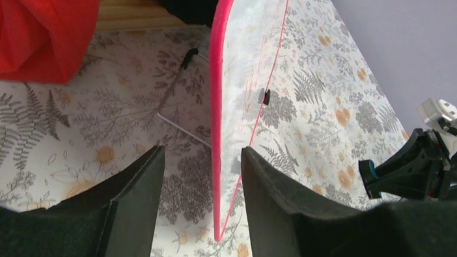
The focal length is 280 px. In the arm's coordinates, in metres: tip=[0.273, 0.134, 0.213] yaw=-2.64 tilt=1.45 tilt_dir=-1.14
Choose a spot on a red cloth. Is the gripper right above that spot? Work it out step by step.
Red cloth: pixel (15, 2)
Spot straight below the gripper: (101, 216)
Error right in the picture ≈ -0.123 m
Error up in the picture ≈ 0.119 m
Picture right, in the arm's axes = (cos(yaw), sin(yaw)) = (cos(-2.64), sin(-2.64)) = (-0.877, -0.481)
Picture up, in the arm's axes = (-sin(yaw), cos(yaw)) = (0.481, -0.877)
Move = error right × picture right + error up × picture up = -0.123 × (-0.877, -0.481) + 0.119 × (0.481, -0.877) = (0.165, -0.045) m
Goal = tip + move = (0.273, 0.134) + (0.165, -0.045) = (0.438, 0.089) m
Length of the move = √(0.165² + (-0.045)²) = 0.171 m
Lined up (within 0.02 m)? 0.171 ≥ 0.02, so no
